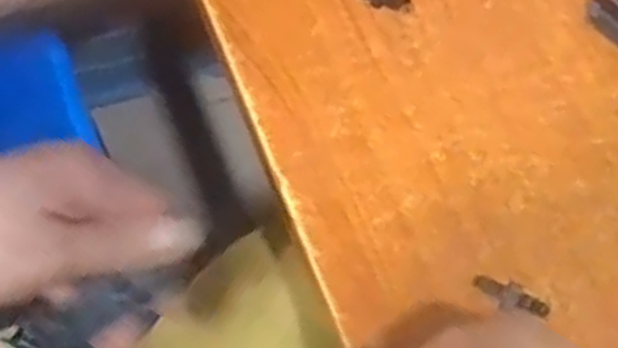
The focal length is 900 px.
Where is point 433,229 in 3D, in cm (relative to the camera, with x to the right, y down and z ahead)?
(6.0, 2.7, 43.1)

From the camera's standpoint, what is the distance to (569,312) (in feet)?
1.347

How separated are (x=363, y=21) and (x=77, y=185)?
18.4 centimetres

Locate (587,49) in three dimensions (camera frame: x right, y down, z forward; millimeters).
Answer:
(149, -67, 472)

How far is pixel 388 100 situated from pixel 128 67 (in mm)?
688

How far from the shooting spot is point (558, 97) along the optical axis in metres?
0.460

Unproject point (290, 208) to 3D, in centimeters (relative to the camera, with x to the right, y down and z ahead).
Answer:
(-0.8, 1.6, 42.9)

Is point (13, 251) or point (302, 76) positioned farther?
point (302, 76)

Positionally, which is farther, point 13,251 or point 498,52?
point 498,52

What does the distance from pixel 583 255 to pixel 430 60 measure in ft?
0.416

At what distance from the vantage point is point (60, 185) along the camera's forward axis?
35.5 cm

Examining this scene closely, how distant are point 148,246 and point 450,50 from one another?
0.636 feet

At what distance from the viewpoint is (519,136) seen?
1.479 ft

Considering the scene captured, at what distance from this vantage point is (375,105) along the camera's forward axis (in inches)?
18.02

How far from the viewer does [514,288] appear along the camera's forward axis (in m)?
0.414

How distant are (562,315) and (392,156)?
0.112 m

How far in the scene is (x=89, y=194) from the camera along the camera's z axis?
36.6 cm

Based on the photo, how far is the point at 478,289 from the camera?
1.370 ft

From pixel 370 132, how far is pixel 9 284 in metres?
0.185

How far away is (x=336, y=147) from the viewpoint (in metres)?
0.447
